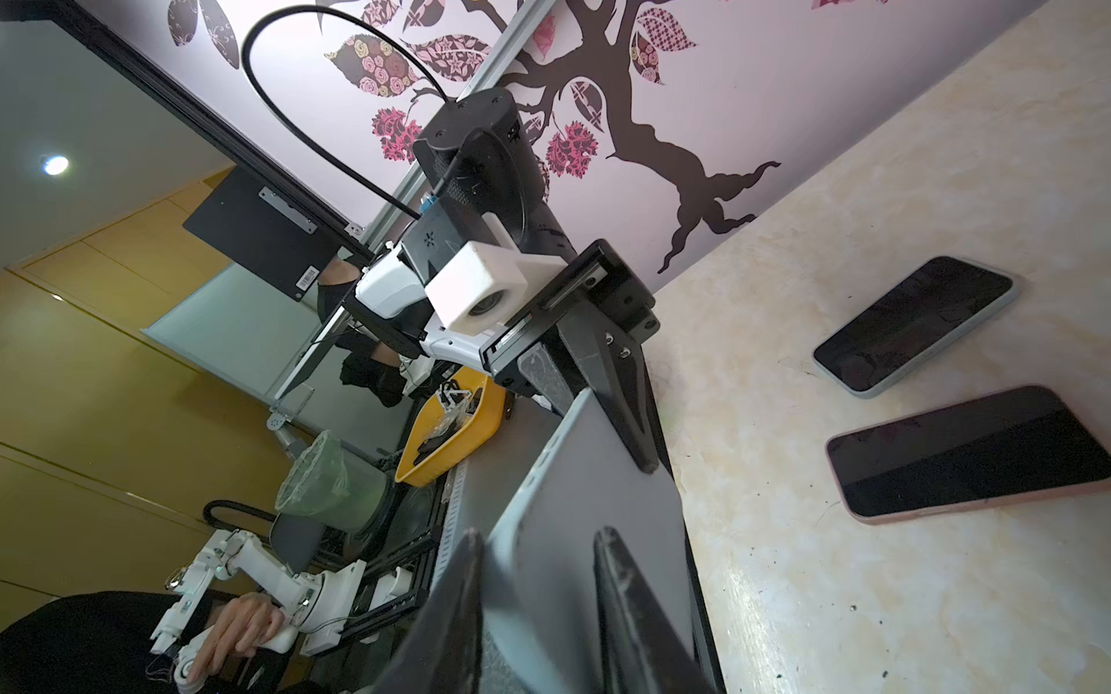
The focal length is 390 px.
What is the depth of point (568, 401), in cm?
19.8
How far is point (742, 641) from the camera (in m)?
0.336
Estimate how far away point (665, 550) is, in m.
0.160
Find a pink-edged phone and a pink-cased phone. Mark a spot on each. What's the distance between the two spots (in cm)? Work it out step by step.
Pink-edged phone: at (997, 449), depth ≈ 28.2 cm
Pink-cased phone: at (993, 502), depth ≈ 27.1 cm
Offset in the image plane ≈ 3.5 cm
Depth offset = 28.2 − 27.1 = 1.1 cm
Straight-line distance = √(offset in the image plane² + depth offset²) = √(3.5² + 1.1²) = 3.7 cm
